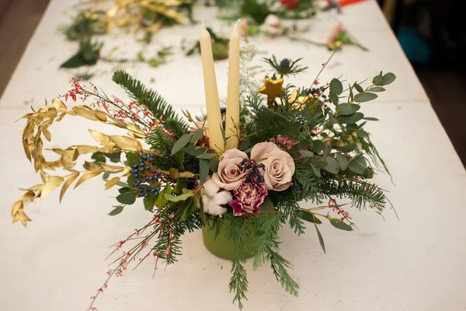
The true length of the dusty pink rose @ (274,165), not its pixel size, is 7.2 cm.
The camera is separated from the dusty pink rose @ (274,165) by 106.8 cm.
